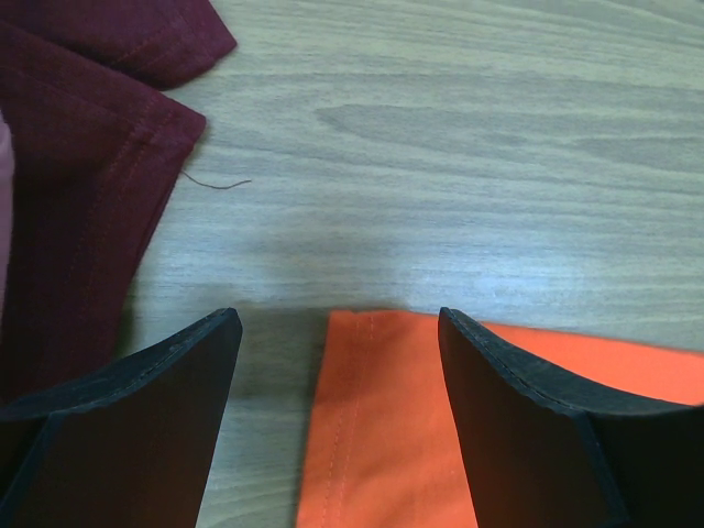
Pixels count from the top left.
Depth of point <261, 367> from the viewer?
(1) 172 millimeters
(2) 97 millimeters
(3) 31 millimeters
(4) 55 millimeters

1

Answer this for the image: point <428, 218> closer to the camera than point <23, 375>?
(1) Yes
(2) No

2

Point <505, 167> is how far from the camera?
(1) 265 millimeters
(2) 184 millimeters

2

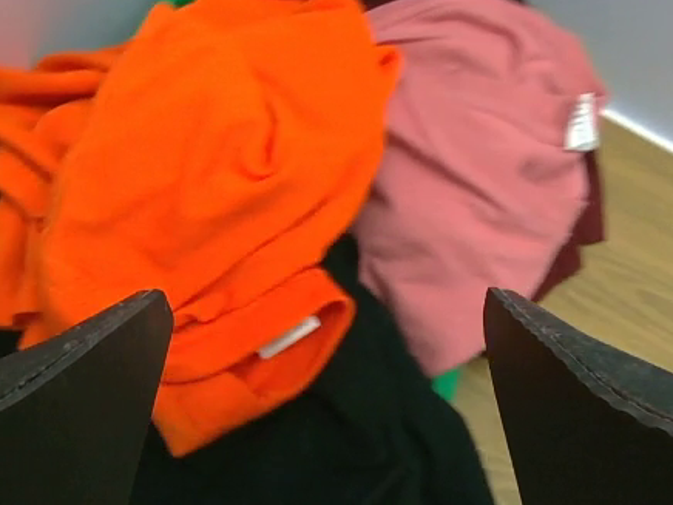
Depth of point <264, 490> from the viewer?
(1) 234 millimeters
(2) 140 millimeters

1

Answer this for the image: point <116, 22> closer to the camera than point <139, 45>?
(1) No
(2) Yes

1

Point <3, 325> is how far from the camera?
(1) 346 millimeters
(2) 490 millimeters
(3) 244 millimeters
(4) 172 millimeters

3

